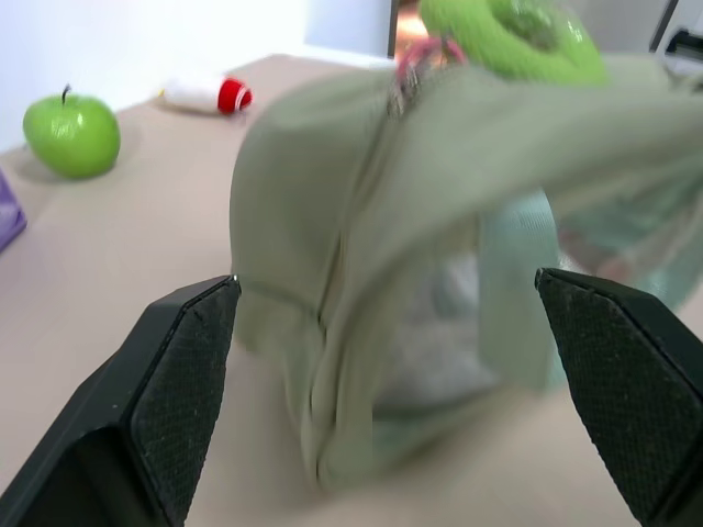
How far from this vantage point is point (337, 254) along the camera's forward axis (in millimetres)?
130

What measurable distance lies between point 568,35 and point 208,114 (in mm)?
470

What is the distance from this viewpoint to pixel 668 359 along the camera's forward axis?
63 millimetres

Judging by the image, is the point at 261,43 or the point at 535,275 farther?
the point at 261,43

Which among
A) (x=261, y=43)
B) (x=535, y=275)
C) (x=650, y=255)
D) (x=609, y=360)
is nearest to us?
(x=609, y=360)

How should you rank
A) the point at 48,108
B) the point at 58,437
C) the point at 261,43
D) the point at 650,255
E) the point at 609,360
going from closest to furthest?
the point at 58,437 → the point at 609,360 → the point at 650,255 → the point at 48,108 → the point at 261,43

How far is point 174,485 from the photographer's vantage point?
66 millimetres

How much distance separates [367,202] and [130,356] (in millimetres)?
72

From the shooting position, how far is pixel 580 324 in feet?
0.283

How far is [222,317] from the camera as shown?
3.66 inches

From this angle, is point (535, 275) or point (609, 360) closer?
point (609, 360)

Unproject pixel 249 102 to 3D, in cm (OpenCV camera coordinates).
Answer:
(-12.7, -19.8, 53.2)

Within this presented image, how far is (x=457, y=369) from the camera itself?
177 millimetres

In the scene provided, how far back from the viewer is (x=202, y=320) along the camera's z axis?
3.22 inches

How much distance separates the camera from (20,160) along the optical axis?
1.405 feet

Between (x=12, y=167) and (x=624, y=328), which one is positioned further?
(x=12, y=167)

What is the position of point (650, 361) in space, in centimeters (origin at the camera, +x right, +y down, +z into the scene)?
(4.5, 1.5, 6.6)

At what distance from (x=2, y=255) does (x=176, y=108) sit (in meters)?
0.305

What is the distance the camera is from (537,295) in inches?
4.57

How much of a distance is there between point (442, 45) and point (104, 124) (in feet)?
1.192

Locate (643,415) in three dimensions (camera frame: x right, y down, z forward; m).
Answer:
(0.045, 0.024, 0.067)

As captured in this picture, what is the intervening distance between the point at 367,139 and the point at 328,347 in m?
0.060

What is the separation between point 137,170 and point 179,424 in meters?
0.416
